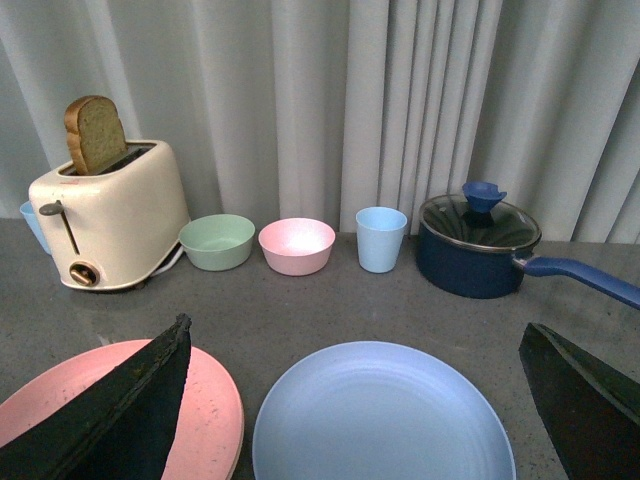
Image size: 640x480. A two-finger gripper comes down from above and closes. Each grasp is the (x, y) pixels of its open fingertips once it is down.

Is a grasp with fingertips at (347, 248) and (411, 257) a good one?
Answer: No

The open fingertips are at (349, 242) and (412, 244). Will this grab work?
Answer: Yes

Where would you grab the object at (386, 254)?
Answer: [[348, 242], [410, 248]]

